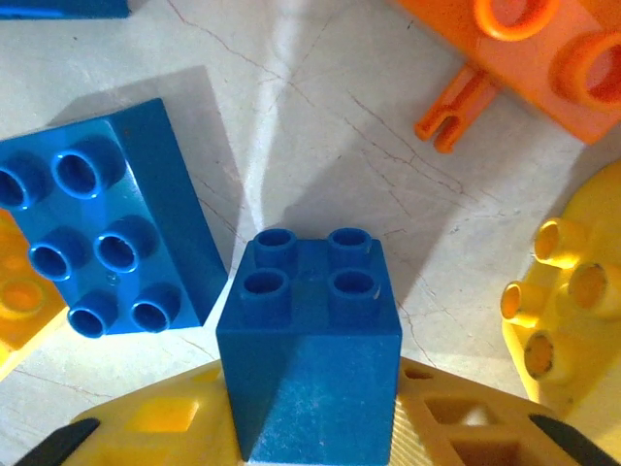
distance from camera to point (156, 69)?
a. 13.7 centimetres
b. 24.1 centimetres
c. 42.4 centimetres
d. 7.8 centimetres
d
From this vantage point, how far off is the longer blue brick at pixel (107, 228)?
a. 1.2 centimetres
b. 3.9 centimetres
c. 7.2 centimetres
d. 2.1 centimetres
c
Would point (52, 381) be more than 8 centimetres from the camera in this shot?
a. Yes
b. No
a
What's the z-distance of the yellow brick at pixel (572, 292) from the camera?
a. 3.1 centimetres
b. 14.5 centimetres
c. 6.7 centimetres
c
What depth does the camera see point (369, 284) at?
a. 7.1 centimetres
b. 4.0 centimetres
a
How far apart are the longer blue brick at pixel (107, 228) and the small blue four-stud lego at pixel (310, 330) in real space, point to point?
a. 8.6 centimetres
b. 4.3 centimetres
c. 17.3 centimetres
b
